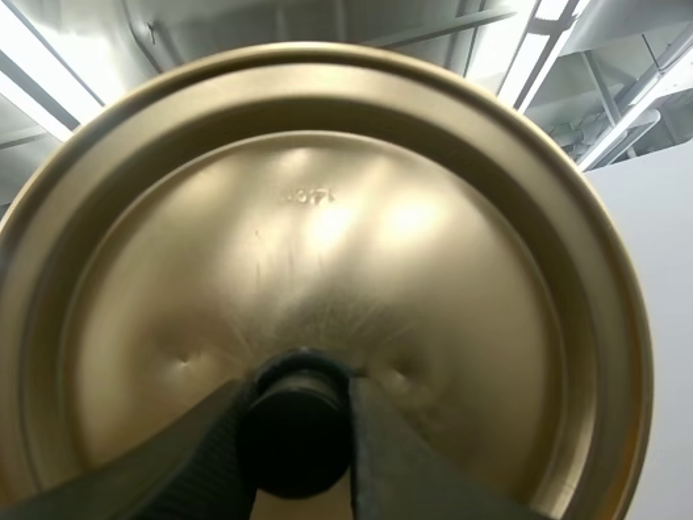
<question>How far away does the black knob seen at [296, 441] sit from the point where this was shot?</question>
<answer>That's 11.1 cm.</answer>
<question>What distance is point [4, 102] from the camera at?</question>
<answer>The depth is 194.3 cm.</answer>
<question>Can you tell how far point [681, 20] is from the camera?</question>
<answer>It's about 283.7 cm away.</answer>
<question>Find the distance between point [363, 285] and the black knob seen at [296, 441].</question>
<answer>Somewhere around 5.4 cm.</answer>
